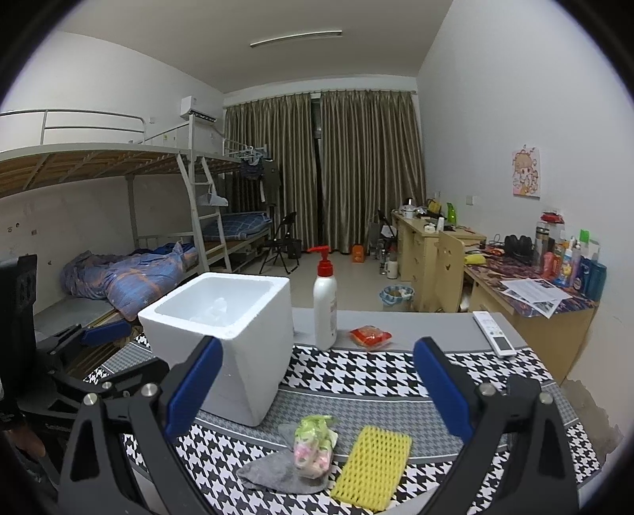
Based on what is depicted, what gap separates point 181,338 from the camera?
0.247m

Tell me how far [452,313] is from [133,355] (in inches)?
30.79

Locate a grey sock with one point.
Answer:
(273,472)

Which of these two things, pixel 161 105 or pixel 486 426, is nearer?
pixel 486 426

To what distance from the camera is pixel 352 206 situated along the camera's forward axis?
12.338 ft

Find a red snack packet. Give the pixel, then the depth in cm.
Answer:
(370, 336), 45.8 cm

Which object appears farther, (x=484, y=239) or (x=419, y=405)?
(x=484, y=239)

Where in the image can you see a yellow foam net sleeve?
[372,461]

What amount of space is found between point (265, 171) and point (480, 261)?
3.220 m

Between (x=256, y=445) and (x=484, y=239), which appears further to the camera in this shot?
(x=484, y=239)

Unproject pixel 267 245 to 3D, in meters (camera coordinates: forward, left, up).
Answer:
(3.383, 0.705, 0.341)

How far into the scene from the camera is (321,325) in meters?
0.444

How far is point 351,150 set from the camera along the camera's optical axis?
349.6 centimetres

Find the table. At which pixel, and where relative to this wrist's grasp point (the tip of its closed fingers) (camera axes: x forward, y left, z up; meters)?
[396, 316], offset (0.443, -0.194, -0.079)

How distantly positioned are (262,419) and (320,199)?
3944 mm

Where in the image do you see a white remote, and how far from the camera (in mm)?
(493, 329), 437 mm

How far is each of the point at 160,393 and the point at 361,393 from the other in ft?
1.125

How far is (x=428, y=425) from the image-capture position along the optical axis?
0.266 meters

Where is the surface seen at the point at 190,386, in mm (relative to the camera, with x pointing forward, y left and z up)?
(76, 48, -44)

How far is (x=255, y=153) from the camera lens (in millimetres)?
3014

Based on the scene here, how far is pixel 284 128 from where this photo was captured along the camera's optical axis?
351.7 centimetres

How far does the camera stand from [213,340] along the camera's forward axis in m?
0.104
